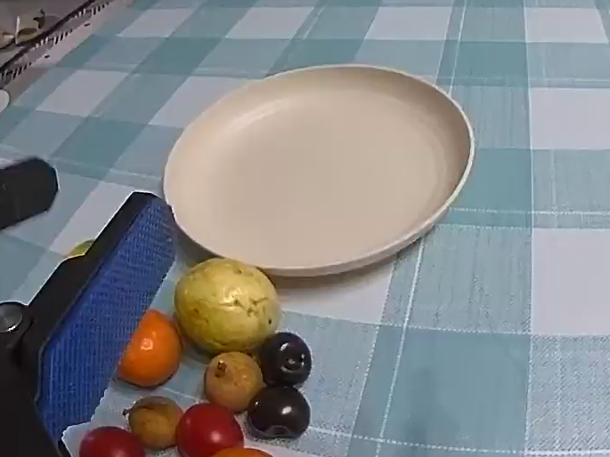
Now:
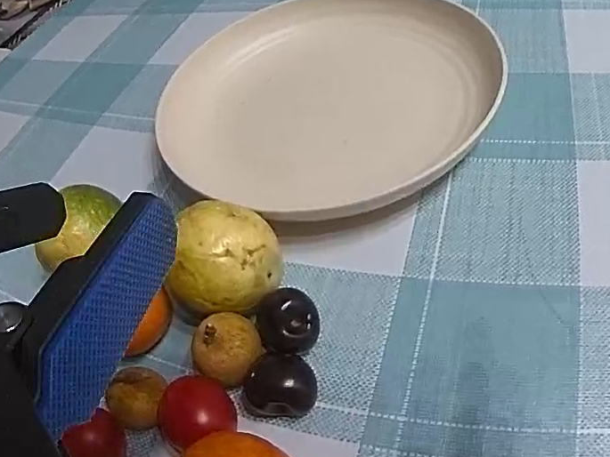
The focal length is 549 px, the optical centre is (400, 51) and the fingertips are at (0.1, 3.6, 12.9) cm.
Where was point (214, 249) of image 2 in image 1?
[225, 299]
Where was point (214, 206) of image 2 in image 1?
[223, 263]
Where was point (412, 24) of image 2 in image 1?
[392, 101]
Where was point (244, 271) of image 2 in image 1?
[249, 318]
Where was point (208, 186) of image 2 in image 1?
[213, 243]
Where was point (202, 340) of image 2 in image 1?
[214, 374]
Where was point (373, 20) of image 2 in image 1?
[357, 97]
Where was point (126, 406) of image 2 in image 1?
[148, 429]
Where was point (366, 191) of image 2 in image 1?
[350, 252]
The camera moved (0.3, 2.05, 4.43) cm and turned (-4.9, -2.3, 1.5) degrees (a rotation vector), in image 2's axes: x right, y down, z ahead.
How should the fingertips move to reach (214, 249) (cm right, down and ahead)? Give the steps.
Same point in image 1: (225, 299)
Lens distortion: too large to triangulate
Depth ≈ 19.3 cm
Right of the camera ≈ -7.2 cm
Down from the camera ≈ 7.7 cm
Offset = (right, down, depth) - fingertips = (-7.2, 7.7, 19.3) - (0.1, 3.6, 12.9) = (-7.3, 4.1, 6.4) cm
Would the fingertips close on that exact spot? no
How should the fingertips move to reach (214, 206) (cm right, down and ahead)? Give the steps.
Same point in image 1: (223, 263)
Lens distortion: too large to triangulate
Depth ≈ 21.0 cm
Right of the camera ≈ -7.7 cm
Down from the camera ≈ 6.4 cm
Offset = (right, down, depth) - fingertips = (-7.7, 6.4, 21.0) - (0.1, 3.6, 12.9) = (-7.8, 2.8, 8.1) cm
Would the fingertips close on that exact spot? no
